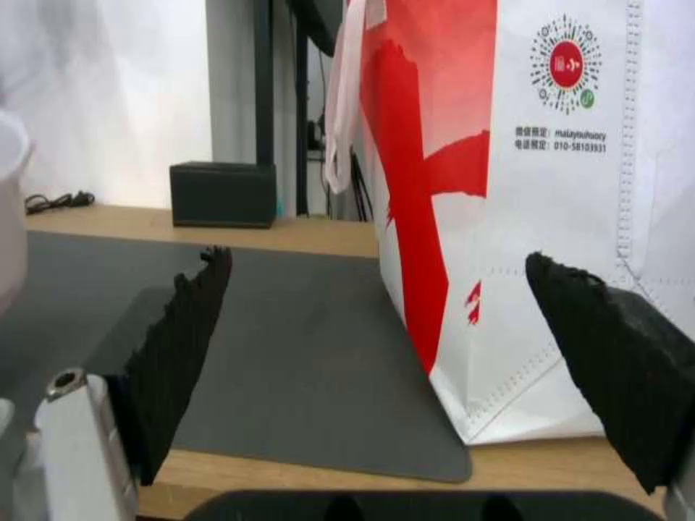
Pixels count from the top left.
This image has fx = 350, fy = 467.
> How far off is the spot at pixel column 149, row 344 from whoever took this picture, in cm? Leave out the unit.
8.1
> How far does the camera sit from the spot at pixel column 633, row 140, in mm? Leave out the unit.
217
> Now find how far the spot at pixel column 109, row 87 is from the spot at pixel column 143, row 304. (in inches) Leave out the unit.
37.9
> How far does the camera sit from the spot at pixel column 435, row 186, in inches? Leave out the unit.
9.0
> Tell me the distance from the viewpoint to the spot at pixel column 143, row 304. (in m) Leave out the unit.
0.090
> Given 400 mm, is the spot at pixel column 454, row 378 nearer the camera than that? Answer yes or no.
yes
